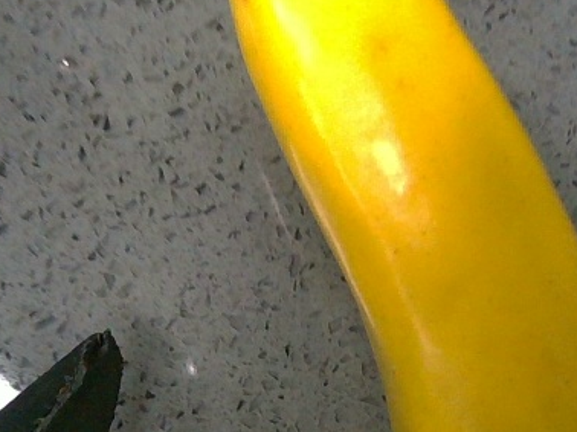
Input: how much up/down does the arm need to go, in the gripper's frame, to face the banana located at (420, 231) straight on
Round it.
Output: 1 inch up.
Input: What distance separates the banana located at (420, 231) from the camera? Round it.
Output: About 3 inches.
